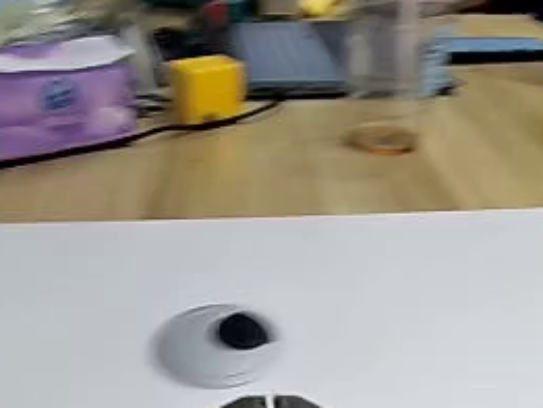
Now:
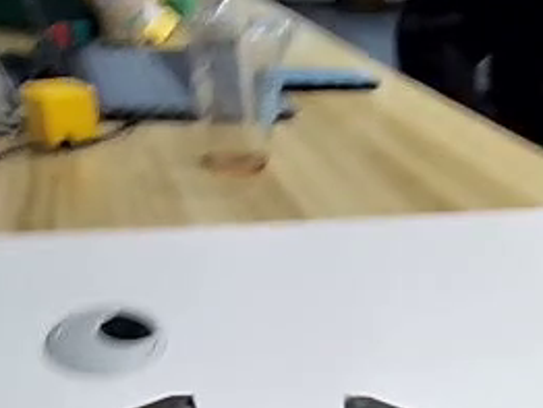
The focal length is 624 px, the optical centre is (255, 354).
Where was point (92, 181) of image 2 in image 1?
[230, 162]
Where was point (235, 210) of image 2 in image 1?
[380, 196]
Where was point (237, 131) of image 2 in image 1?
[388, 107]
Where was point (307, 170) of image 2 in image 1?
[469, 152]
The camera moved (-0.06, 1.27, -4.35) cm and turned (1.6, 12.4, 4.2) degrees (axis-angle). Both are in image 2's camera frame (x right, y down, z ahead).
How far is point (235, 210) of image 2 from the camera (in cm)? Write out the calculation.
In image 1: (380, 196)
Lens distortion: small
Without the rotation = (380, 196) rotated by (-1.6, -12.4, -4.2) degrees = (232, 213)
Disparity in x = 232 - 235 = -3 px, too small to triangulate
Depth by eye ≈ 47.5 cm
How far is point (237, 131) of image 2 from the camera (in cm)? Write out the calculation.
In image 1: (388, 107)
Lens distortion: small
Without the rotation = (388, 107) rotated by (-1.6, -12.4, -4.2) degrees = (233, 128)
Disparity in x = 233 - 237 = -4 px, too small to triangulate
Depth by eye ≈ 54.4 cm
